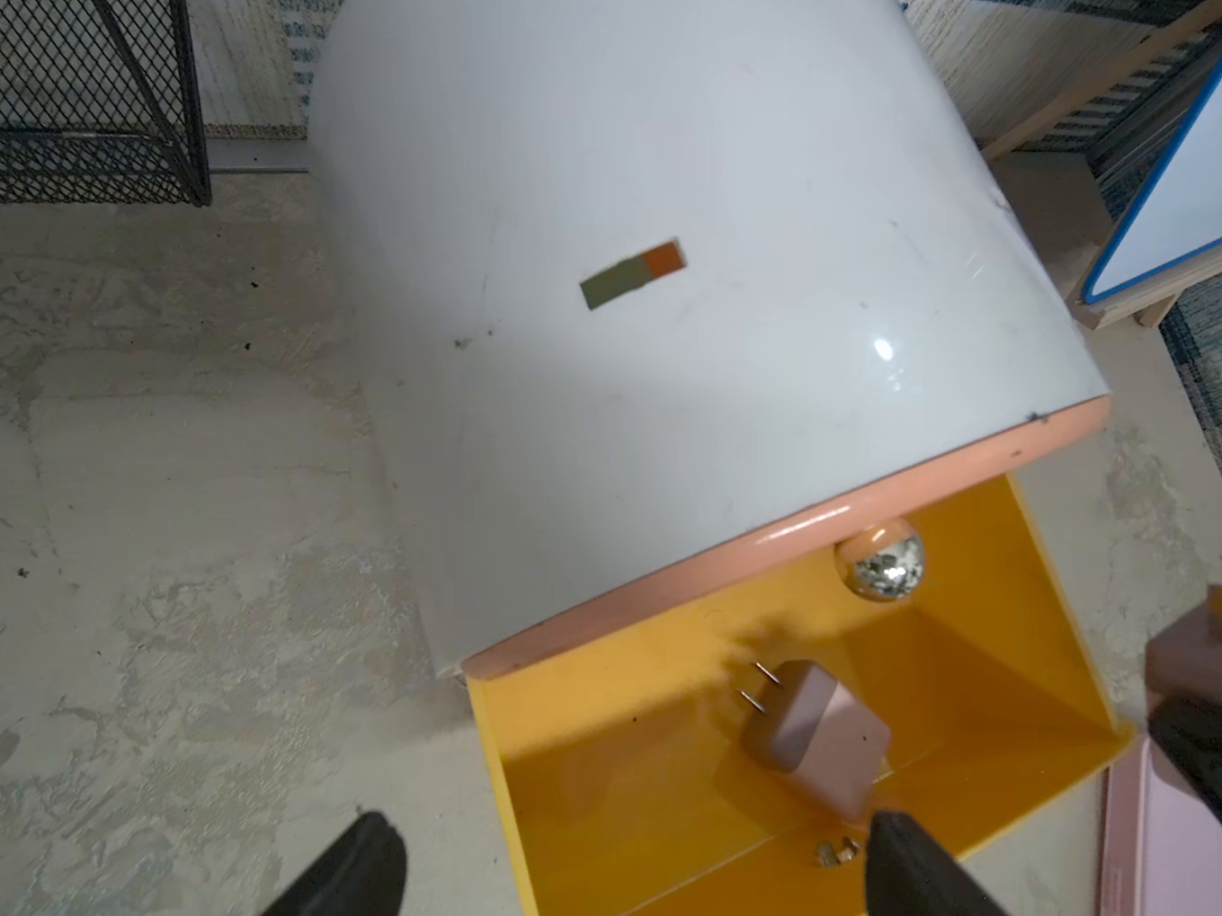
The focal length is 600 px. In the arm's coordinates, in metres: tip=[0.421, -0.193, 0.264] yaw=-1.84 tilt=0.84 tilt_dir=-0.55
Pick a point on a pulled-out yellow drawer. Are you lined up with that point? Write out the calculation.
Pulled-out yellow drawer: pixel (678, 892)
Where the gripper would land if lowered vertically: (526, 772)
Error right in the image ≈ 0.060 m
Error up in the image ≈ -0.041 m
Image right, in the arm's axes = (cos(yaw), sin(yaw)) = (cos(-1.84), sin(-1.84)) = (-0.266, -0.964)
Image up, in the arm's axes = (-sin(yaw), cos(yaw)) = (0.964, -0.266)
Move = error right * image right + error up * image up = 0.060 * (-0.266, -0.964) + (-0.041) * (0.964, -0.266) = (-0.055, -0.047) m
Goal = tip + move = (0.421, -0.193) + (-0.055, -0.047) = (0.366, -0.240) m
Length of the move = sqrt((-0.055)^2 + (-0.047)^2) = 0.072 m
Lined up (within 0.02 m)? 0.072 >= 0.02, so no
